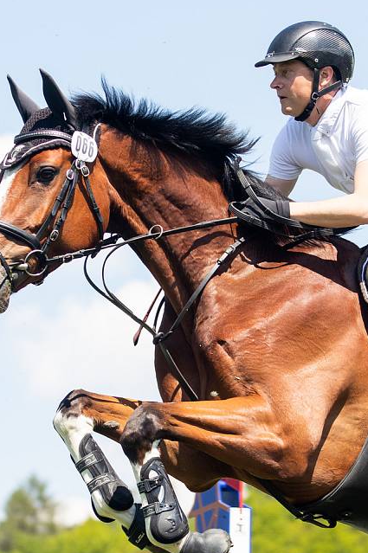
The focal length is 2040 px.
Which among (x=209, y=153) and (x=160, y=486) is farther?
(x=209, y=153)

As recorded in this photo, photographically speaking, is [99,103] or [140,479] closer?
[140,479]

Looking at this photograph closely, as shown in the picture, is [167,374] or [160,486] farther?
[167,374]

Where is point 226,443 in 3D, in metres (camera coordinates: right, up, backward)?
(0.20, -0.79, -9.66)

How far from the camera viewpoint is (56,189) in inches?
424

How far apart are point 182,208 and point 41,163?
35.7 inches

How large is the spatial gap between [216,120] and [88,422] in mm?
2127

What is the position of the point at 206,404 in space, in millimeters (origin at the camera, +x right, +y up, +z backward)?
(108, -616, -9835)

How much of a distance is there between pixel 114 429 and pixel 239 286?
40.1 inches

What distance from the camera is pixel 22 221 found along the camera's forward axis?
10.6 metres

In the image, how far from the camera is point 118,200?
443 inches

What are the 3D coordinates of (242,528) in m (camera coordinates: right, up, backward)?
(0.39, -1.70, -13.78)

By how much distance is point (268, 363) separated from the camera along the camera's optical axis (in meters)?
10.2

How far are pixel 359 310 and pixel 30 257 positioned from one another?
5.73 feet

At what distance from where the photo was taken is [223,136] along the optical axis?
11690mm

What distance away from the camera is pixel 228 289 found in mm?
10815

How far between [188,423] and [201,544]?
2.02ft

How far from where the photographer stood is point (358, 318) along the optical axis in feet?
35.1

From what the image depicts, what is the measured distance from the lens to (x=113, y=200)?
1123 centimetres

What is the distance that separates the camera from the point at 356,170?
1064 centimetres

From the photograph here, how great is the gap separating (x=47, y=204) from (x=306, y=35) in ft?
5.70
